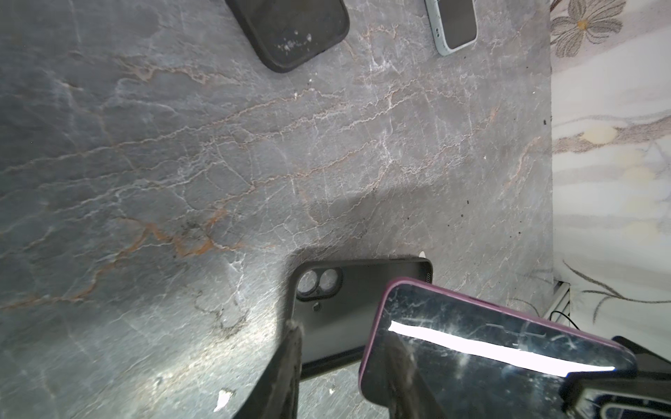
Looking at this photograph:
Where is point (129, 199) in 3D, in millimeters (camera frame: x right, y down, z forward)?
(-101, -3, 110)

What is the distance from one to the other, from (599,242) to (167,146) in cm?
74.9

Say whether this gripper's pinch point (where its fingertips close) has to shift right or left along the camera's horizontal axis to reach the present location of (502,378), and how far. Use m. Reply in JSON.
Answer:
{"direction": "right", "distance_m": 0.078}

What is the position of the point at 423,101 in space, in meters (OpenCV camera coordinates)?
(0.078, -0.096, 0.229)

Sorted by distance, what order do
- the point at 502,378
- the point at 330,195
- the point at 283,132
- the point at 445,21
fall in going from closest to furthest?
the point at 502,378
the point at 283,132
the point at 330,195
the point at 445,21

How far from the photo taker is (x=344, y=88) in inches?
6.93

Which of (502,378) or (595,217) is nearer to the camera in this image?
(502,378)

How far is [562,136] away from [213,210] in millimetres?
690

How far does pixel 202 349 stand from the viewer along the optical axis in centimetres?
12.9

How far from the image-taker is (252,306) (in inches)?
5.66

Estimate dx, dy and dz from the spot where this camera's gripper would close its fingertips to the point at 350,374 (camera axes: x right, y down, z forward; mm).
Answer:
(7, 77, 96)

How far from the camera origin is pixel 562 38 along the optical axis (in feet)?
1.597

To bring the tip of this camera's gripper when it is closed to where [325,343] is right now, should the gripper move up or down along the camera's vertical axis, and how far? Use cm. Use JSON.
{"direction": "down", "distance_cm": 4.4}

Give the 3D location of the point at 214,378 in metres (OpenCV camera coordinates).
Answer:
(-0.074, 0.091, 0.133)

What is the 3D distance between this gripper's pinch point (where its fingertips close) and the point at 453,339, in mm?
57

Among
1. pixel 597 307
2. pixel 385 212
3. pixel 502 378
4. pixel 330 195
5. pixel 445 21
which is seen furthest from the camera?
pixel 597 307

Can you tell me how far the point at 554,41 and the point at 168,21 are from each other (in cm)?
70.1

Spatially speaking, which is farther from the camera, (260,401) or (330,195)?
(330,195)

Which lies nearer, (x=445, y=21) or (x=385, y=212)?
(x=385, y=212)

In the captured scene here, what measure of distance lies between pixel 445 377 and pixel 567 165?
624mm

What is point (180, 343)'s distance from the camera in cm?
12.3

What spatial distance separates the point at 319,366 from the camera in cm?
16.9

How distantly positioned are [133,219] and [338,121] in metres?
0.132

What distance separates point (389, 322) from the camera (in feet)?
0.372

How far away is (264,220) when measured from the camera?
0.480 feet

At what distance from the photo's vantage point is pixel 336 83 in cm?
17.2

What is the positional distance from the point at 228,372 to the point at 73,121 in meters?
0.138
